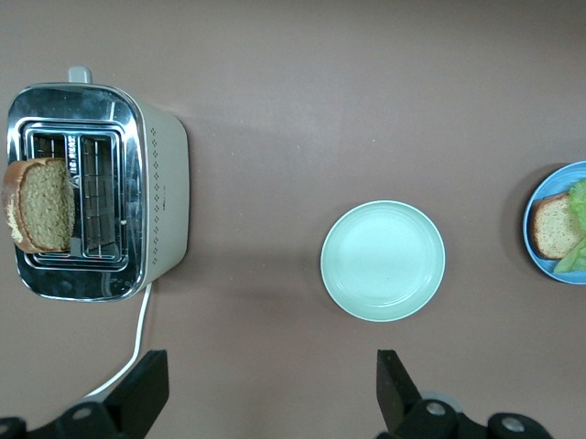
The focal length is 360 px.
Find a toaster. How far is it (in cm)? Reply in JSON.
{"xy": [123, 148], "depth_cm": 39.0}
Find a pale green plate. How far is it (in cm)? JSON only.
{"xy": [383, 251], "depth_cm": 58.1}
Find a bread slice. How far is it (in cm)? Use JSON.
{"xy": [37, 192], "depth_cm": 37.4}
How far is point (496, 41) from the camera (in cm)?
54.6
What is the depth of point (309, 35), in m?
0.55
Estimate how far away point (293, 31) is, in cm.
54.6
